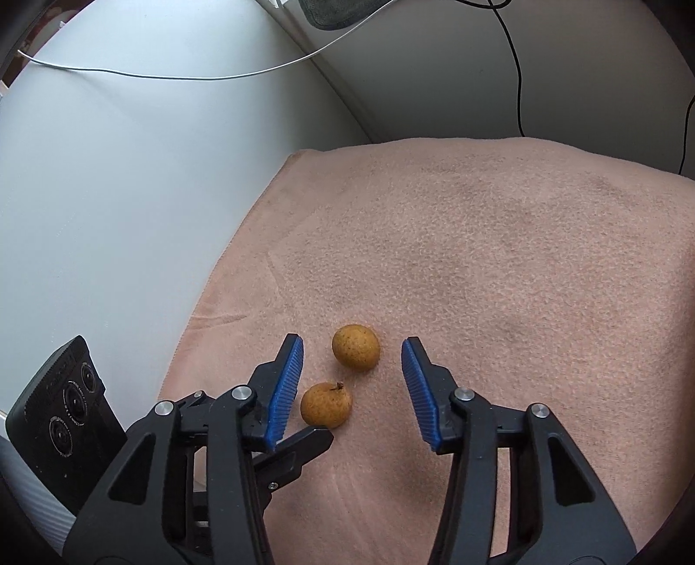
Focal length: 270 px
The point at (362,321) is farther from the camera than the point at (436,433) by nine centimetres.
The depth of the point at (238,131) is twenty-six centimetres.
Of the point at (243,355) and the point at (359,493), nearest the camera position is the point at (359,493).
